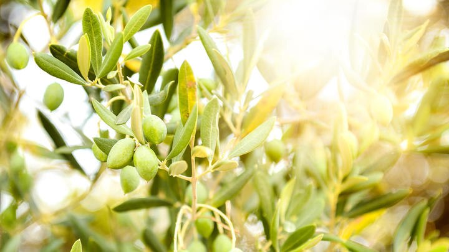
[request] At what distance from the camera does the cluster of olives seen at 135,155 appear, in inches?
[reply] 15.8 inches
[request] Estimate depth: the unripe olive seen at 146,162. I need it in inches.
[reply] 15.6 inches
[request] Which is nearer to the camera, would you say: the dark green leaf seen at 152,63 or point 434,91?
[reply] The dark green leaf seen at 152,63
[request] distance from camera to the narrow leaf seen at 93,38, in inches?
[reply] 16.9 inches
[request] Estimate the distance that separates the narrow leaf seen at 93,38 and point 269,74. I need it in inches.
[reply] 7.2 inches
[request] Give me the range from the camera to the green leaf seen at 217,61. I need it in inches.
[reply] 18.8 inches
